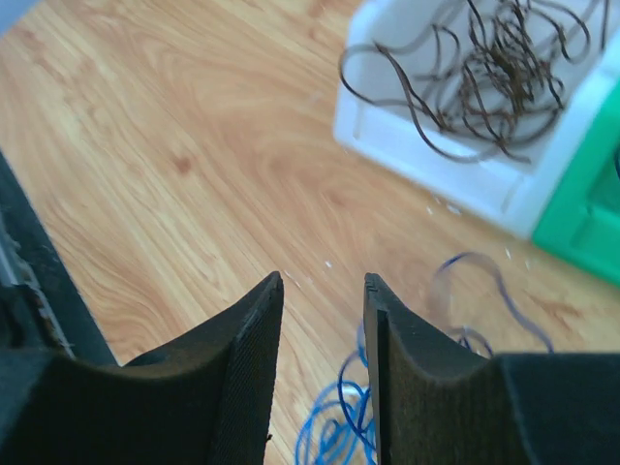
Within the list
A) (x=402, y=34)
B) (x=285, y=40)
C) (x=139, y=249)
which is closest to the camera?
(x=402, y=34)

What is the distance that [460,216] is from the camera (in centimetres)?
22.9

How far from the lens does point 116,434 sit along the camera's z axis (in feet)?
0.146

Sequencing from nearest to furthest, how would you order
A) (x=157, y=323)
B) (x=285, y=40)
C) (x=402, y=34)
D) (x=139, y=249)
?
(x=402, y=34) < (x=157, y=323) < (x=139, y=249) < (x=285, y=40)

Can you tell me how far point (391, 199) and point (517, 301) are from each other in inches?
3.56

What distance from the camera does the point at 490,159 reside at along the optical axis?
0.612 feet

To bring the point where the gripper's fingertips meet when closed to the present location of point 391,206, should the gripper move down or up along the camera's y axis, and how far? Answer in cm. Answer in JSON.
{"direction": "up", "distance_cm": 3.4}

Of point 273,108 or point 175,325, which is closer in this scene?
point 175,325

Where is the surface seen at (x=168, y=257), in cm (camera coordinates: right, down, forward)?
(-9.6, 1.7, 29.2)

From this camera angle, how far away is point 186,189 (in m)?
0.308

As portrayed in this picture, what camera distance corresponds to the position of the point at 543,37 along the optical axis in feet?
0.783

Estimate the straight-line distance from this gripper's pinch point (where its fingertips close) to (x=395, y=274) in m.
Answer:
0.092

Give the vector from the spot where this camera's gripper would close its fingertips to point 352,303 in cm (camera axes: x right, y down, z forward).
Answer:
(1.9, 2.1, 8.4)

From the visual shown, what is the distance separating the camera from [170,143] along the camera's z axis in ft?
1.089

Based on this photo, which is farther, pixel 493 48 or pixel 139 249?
pixel 139 249

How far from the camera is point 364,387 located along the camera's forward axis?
215mm

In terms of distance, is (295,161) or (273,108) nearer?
(295,161)

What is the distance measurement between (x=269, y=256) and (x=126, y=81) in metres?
0.234

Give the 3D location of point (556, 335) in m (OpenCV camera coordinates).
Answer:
(0.119, 0.050, 0.191)

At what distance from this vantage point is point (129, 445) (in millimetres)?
47

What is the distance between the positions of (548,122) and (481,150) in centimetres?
3.8

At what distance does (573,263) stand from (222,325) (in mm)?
157

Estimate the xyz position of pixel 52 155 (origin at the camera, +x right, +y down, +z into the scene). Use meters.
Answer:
(-0.223, -0.067, 0.378)

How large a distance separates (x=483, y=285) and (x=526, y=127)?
0.308 ft

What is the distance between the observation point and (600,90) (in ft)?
0.481

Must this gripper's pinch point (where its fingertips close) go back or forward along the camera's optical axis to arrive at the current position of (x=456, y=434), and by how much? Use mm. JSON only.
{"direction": "back", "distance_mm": 107}

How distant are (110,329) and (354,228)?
0.176 metres
